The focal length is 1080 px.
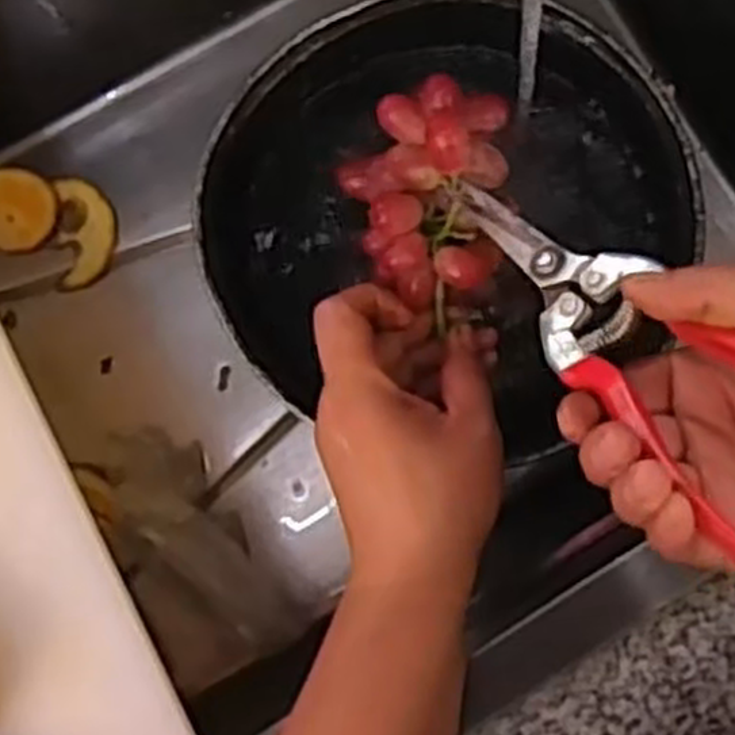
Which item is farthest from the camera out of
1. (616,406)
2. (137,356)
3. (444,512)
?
(137,356)

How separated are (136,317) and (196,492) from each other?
0.363ft

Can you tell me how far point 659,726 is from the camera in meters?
0.415

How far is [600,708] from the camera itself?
0.417 metres

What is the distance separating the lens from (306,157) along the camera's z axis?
56.9cm

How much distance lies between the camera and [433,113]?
16.55 inches

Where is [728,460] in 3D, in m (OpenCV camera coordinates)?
(0.110, 0.028, 0.331)

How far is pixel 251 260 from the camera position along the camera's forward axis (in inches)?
21.99

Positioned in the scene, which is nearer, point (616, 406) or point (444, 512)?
point (616, 406)

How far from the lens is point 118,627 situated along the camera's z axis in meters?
0.446

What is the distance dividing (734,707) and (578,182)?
265 mm

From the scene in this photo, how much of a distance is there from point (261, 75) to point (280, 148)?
59 mm

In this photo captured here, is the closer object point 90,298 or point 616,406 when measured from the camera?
point 616,406

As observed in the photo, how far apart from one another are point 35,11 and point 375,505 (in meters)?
0.451

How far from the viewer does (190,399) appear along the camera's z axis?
653 mm

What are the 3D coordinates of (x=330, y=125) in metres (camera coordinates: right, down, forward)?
(-0.020, -0.131, 0.570)

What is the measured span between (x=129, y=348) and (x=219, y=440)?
79 millimetres

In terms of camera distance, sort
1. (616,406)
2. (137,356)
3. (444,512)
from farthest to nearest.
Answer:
(137,356) > (444,512) > (616,406)

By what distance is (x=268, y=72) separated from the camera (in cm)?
51.4

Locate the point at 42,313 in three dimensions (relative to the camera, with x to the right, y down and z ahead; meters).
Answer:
(-0.196, -0.035, 0.669)

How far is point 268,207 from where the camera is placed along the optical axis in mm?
569

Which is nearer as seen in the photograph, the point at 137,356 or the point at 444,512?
the point at 444,512
